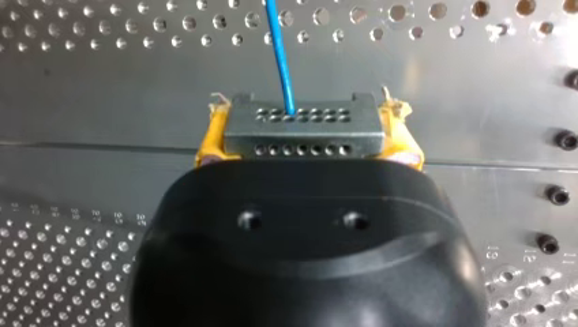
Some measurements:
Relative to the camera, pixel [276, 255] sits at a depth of 7.1 cm.
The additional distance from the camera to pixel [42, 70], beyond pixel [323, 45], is 5.6 cm.
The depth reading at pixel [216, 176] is 9.0 cm.
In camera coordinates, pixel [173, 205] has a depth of 8.5 cm.
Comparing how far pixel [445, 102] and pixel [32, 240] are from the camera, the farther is pixel [32, 240].
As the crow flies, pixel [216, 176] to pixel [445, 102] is 17.0 cm.
